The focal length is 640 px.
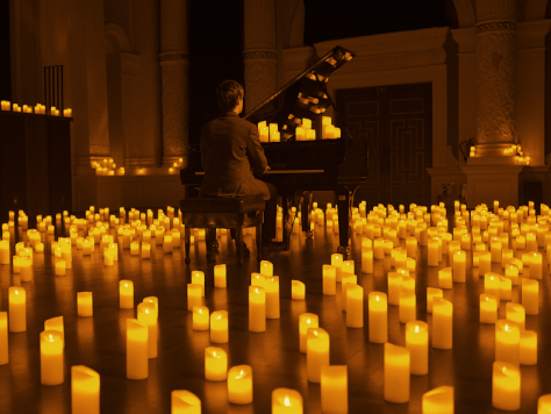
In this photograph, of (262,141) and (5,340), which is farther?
(262,141)

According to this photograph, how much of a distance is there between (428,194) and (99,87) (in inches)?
263

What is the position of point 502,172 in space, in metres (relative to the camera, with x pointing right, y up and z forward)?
(3.85, 0.58, 11.10)

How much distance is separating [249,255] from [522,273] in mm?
2115

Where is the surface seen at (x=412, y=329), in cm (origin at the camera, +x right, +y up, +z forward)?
(48, -43, 228)

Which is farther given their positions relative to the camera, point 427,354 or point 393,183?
point 393,183

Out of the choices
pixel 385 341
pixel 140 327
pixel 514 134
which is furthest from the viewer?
pixel 514 134

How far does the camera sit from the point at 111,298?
369 centimetres

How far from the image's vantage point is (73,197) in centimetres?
1130

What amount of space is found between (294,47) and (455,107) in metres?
3.56

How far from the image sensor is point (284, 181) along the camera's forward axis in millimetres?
5662

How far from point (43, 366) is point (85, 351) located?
1.35 ft

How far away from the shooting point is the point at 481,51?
11405mm

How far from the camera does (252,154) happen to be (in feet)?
16.0

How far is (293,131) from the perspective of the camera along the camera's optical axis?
20.8 feet

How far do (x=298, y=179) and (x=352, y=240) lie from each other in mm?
1121

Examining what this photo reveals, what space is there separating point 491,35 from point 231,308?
951cm

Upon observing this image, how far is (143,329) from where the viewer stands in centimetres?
223

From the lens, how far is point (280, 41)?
1374 cm

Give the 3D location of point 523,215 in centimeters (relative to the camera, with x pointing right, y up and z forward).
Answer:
(337, -12, 890)

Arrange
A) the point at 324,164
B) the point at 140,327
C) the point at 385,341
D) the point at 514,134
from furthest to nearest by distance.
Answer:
the point at 514,134 → the point at 324,164 → the point at 385,341 → the point at 140,327

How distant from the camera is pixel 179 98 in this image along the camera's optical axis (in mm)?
13903

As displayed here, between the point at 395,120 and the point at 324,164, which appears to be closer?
the point at 324,164
